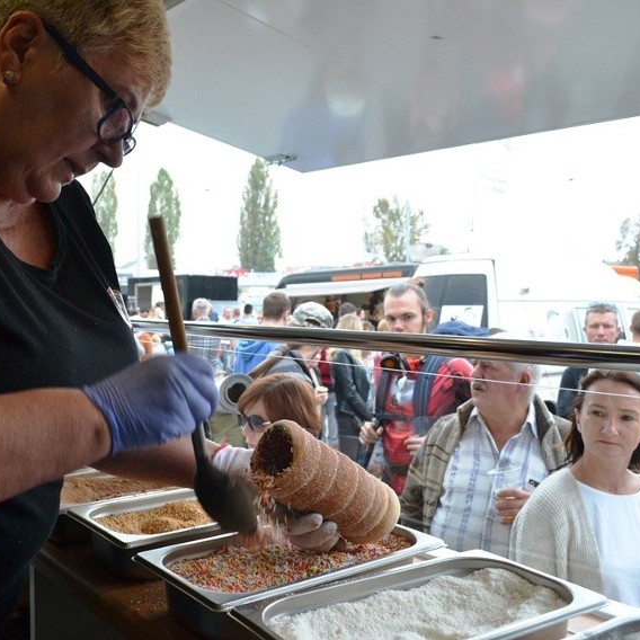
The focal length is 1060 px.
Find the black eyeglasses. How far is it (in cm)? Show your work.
Position in the image: (117, 106)
Edge pixels: (49, 23), (133, 148)
Span in pixels = √((133 - 49)² + (148 - 23)²) = 151 px
Actual span ≈ 14.4 cm
Distance from the camera = focal length × actual span / span in pixels = 1060 × 14.4 / 151 = 101.1 cm
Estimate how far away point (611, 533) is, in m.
1.158
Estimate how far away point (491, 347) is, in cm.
112.3
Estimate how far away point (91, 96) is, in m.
0.983
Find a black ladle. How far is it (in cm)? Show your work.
Position in the image: (206, 476)
Edge pixels: (150, 219), (233, 530)
Span in pixels = √((233 - 150)² + (530 - 219)²) = 322 px
Actual span ≈ 34.4 cm
Distance from the camera = focal length × actual span / span in pixels = 1060 × 34.4 / 322 = 113.2 cm
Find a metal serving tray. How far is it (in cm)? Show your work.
Position in the image: (132, 542)
Edge pixels: (90, 535), (218, 524)
Span in pixels = √((218 - 90)² + (535 - 524)²) = 128 px
Actual span ≈ 15.3 cm
Distance from the camera = focal length × actual span / span in pixels = 1060 × 15.3 / 128 = 126.7 cm
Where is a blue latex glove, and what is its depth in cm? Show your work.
Position in the image: (156, 400)
Edge pixels: (104, 416), (214, 382)
Span in pixels = √((214 - 104)² + (416 - 382)²) = 115 px
Actual span ≈ 10.2 cm
Distance from the camera = focal length × actual span / span in pixels = 1060 × 10.2 / 115 = 94.0 cm
